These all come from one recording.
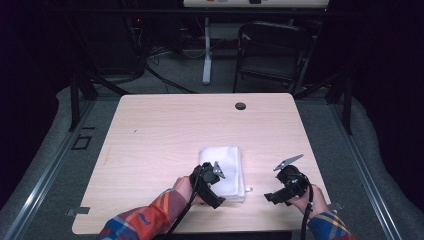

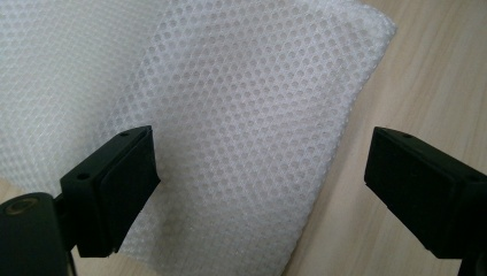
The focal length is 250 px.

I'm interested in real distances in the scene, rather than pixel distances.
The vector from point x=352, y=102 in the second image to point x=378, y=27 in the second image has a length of 38 millimeters.
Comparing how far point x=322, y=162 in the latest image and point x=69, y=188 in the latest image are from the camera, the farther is point x=322, y=162 in the latest image.
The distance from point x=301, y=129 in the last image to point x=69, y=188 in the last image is 100 millimeters.
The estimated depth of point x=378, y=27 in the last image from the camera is 121 millimeters.
